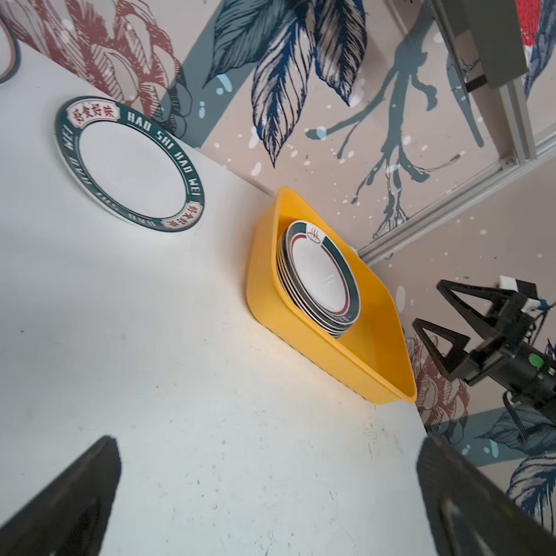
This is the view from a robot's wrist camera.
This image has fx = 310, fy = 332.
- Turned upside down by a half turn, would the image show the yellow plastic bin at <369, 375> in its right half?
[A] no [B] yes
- A
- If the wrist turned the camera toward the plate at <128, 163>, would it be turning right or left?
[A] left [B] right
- A
